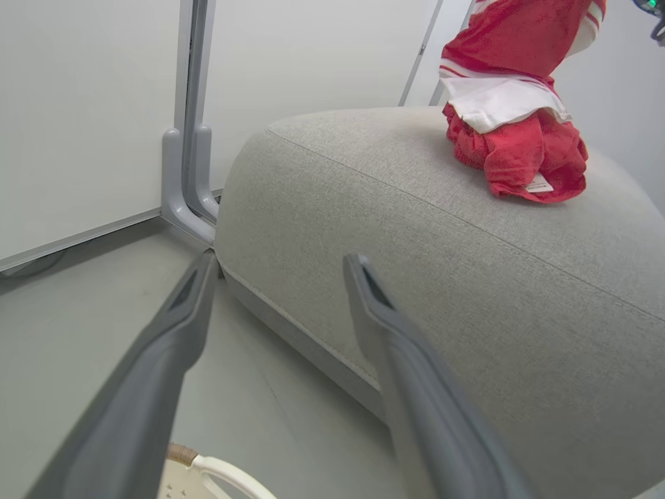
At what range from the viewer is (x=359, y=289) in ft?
0.277

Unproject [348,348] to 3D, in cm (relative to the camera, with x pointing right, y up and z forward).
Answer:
(1.9, -12.0, 41.5)

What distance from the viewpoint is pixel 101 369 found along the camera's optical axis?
1.423 ft

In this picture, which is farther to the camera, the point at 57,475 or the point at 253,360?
the point at 253,360

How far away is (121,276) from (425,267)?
0.533m

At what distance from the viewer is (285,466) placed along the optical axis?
0.420 m

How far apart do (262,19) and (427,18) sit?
0.885 meters

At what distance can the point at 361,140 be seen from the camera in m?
0.410

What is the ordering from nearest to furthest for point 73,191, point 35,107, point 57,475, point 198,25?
point 57,475 → point 35,107 → point 73,191 → point 198,25

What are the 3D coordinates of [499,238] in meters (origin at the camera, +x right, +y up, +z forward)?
(0.147, 0.010, 0.318)

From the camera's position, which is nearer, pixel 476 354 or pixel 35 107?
pixel 476 354

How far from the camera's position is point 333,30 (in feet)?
2.753

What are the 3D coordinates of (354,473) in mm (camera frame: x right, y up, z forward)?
(28, -288, 440)

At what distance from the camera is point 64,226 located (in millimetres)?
490

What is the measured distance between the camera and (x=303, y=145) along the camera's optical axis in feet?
1.329

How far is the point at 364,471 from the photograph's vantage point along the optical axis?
44.6 centimetres

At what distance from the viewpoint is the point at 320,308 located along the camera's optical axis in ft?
1.368

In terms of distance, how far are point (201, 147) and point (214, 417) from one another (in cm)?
50.7

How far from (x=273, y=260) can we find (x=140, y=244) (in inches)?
15.53

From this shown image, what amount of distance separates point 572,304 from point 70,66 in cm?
62.0

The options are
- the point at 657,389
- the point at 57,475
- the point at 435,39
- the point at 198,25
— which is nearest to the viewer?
the point at 57,475

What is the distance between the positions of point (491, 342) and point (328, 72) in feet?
2.760
